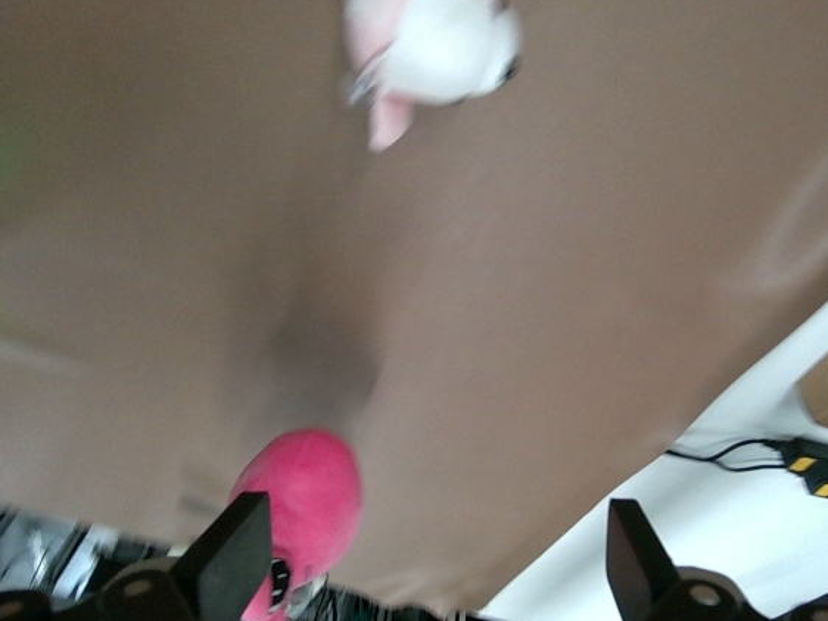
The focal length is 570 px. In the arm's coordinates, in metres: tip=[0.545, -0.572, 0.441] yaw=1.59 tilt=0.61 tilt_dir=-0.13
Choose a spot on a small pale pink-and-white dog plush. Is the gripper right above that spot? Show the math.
Small pale pink-and-white dog plush: at (429, 33)
Spot straight below the gripper: (509, 69)
Gap right in the image ≈ -0.040 m
Gap up in the image ≈ 0.071 m
Image right, in the arm's axes = (cos(yaw), sin(yaw)) = (cos(1.59), sin(1.59)) = (-0.019, 1.000)
Image up, in the arm's axes = (-sin(yaw), cos(yaw)) = (-1.000, -0.019)
Move = gap right × image right + gap up × image up = -0.040 × (-0.019, 1.000) + 0.071 × (-1.000, -0.019) = (-0.070, -0.041) m
Target = tip + move = (0.545, -0.572) + (-0.070, -0.041) = (0.475, -0.613) m
Length of the move = √((-0.070)² + (-0.041)²) = 0.081 m
Lined up (within 0.02 m)? 0.081 ≥ 0.02, so no
